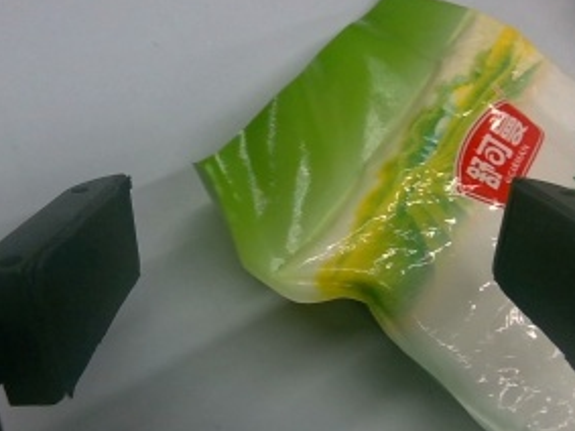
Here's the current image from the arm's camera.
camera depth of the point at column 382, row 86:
13 centimeters
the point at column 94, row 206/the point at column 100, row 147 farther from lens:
the point at column 100, row 147
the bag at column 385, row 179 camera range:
11 centimeters
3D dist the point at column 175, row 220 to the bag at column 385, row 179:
6 centimeters
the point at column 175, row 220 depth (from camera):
12 centimeters
